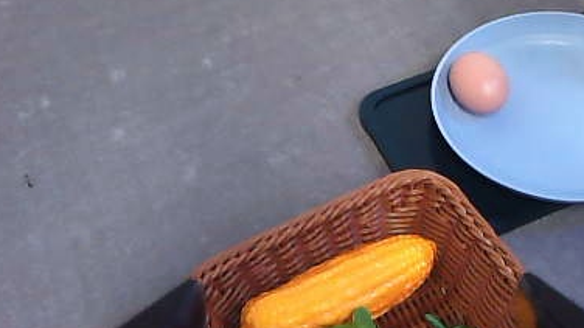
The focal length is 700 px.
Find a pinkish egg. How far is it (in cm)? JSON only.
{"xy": [479, 83], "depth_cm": 57.0}
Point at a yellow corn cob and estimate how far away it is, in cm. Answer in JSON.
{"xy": [337, 296], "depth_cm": 43.5}
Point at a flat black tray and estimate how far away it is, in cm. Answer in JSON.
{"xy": [396, 118], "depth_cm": 59.6}
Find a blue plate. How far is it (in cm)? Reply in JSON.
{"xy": [583, 126], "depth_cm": 57.9}
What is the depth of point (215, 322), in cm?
44.0
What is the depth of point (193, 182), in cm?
57.0
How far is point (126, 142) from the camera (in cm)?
60.1
